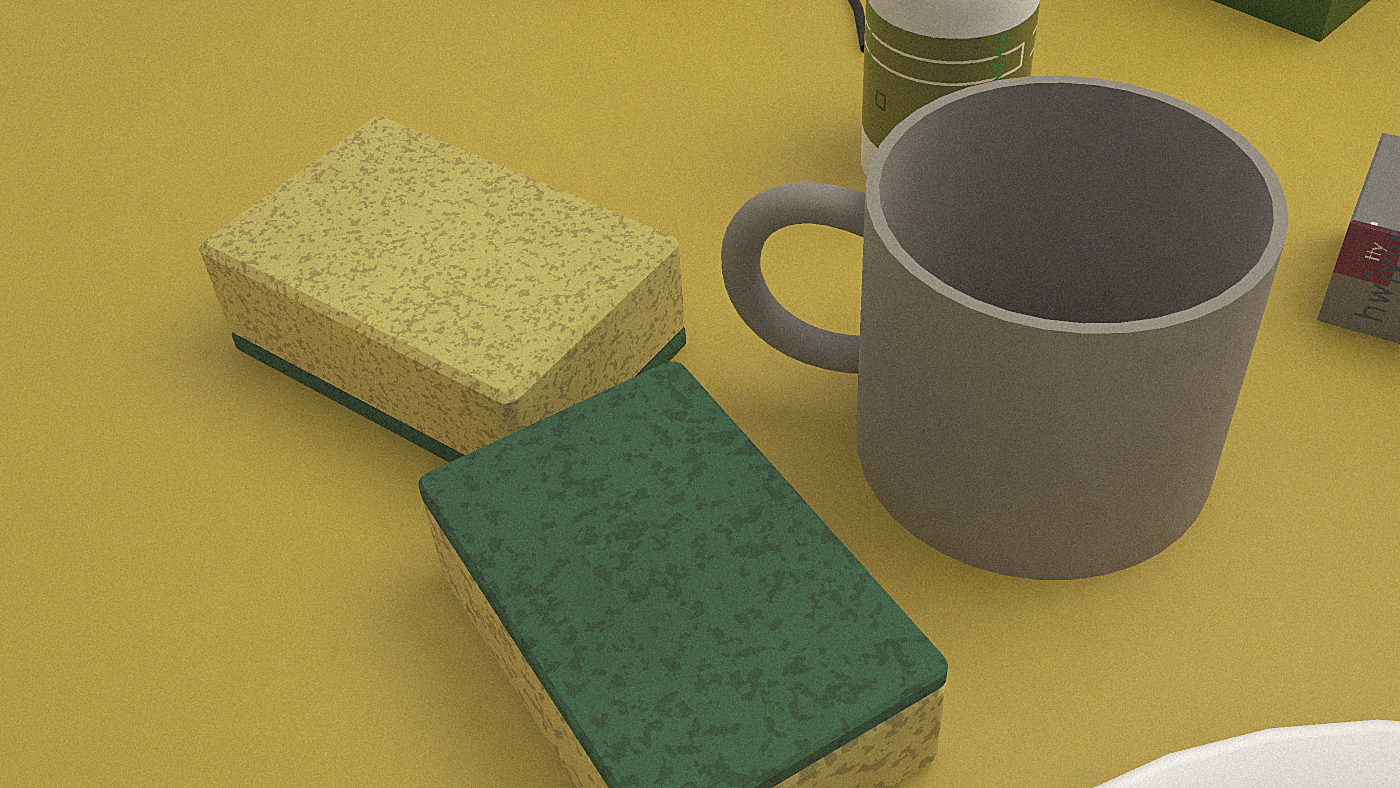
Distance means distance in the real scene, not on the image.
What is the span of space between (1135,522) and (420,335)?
0.177 m

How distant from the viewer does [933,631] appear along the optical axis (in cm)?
34.6

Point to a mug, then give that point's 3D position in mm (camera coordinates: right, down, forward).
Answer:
(1048, 239), at (92, -41, 392)

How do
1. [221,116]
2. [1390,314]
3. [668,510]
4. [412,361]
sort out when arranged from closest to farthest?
[668,510] < [412,361] < [1390,314] < [221,116]

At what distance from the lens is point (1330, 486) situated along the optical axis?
370mm

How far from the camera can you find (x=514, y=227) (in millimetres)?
396

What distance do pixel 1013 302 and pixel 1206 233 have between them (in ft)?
0.206

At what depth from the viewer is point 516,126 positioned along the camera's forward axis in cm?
49.4

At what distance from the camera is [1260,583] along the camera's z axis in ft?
1.151

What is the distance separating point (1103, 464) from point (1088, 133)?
0.294 feet

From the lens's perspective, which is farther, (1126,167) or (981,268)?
(981,268)

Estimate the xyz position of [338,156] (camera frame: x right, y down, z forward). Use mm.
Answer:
(-102, -67, 422)

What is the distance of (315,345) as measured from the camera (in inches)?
15.44

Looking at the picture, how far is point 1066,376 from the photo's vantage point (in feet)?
1.005

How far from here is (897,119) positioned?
0.437 m

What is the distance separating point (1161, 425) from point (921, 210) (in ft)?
0.282

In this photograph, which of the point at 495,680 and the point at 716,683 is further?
the point at 495,680

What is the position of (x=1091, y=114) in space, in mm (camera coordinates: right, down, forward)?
(95, -68, 362)
